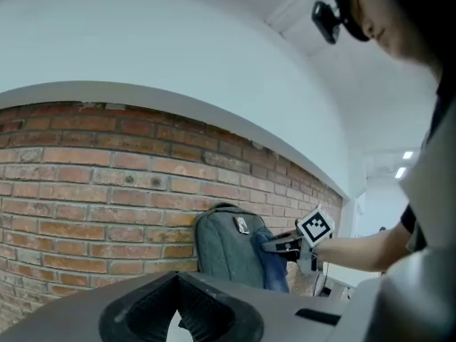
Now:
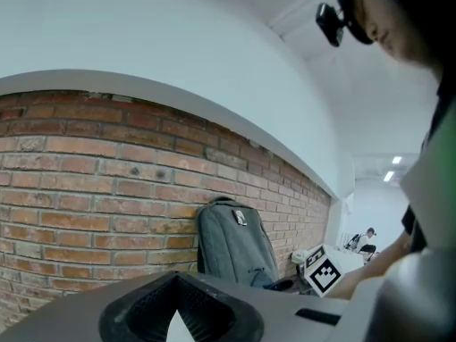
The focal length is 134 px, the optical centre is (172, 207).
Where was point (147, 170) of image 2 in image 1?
[141, 177]
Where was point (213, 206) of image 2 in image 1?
[211, 214]
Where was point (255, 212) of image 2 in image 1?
[259, 219]
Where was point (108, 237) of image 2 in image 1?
[104, 246]
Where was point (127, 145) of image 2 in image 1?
[121, 153]
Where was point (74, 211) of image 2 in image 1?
[71, 220]
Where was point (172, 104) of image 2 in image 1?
[165, 109]
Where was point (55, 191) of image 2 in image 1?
[53, 201]
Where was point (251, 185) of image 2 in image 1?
[256, 189]
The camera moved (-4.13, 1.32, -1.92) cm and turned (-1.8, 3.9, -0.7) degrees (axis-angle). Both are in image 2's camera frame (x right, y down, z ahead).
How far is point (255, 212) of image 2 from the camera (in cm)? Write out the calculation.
Match in image 1: (259, 219)
Lens distortion: too large to triangulate
Depth: about 48.9 cm
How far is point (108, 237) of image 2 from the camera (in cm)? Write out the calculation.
Match in image 1: (104, 246)
Lens distortion: too large to triangulate
Depth: about 40.5 cm
